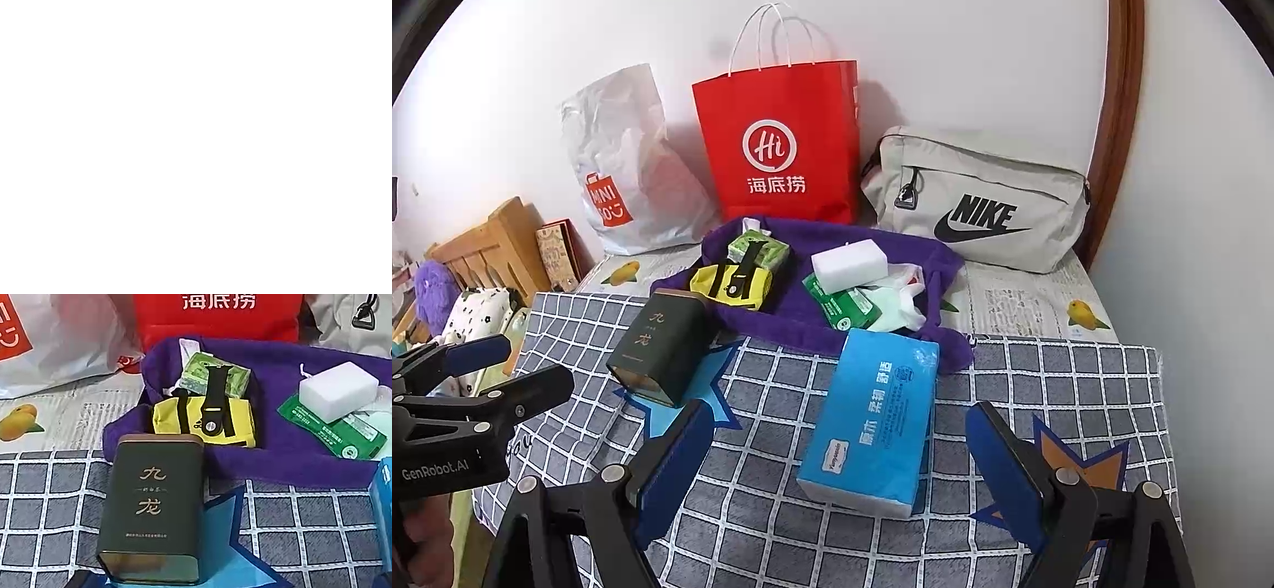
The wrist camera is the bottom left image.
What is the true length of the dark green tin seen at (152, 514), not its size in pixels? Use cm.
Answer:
12.9 centimetres.
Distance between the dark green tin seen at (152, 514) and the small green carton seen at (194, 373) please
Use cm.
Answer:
20.3 centimetres.
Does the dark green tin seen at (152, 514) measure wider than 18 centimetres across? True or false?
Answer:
False.
